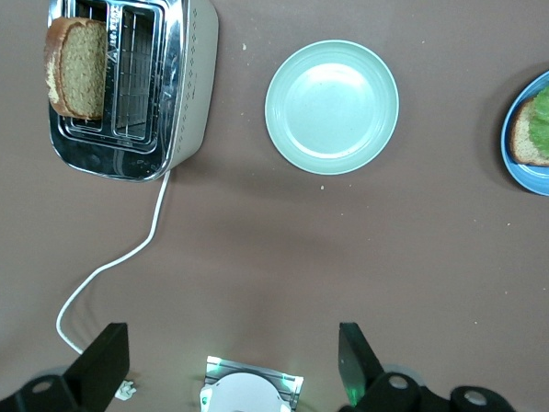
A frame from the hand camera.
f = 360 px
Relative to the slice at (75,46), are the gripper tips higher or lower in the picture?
Lower.
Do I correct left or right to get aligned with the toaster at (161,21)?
Left.
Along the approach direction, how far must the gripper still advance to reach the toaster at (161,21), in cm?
~22.7 cm.
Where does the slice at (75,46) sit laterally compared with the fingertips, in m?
Left by 0.177 m.
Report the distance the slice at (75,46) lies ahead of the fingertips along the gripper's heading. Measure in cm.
~21.6 cm.
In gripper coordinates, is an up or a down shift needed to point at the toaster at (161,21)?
Up.
